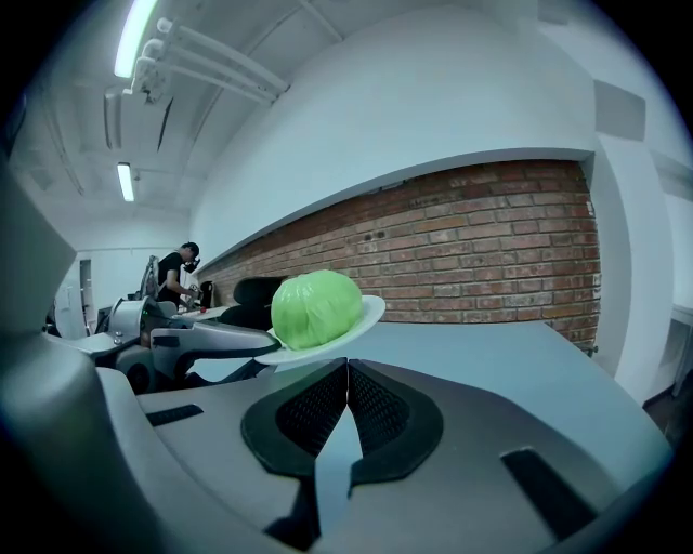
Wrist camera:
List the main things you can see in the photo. Cabbage-like green object, white plate, grippers, table, brick wall, person, ceiling lights
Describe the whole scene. A round, pale green object that looks like a cabbage sits on a tilted white plate, held beside a light-coloured table by what appears to be another robot gripper. The camera's own gripper jaws are in the foreground, and a brick wall runs behind the table. In the background on the left, a person in dark clothes and a cap stands in a white room with ceiling lights.
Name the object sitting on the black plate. The plate is white; it holds a green, cabbage-like object.
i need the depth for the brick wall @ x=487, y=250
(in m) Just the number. 0.533
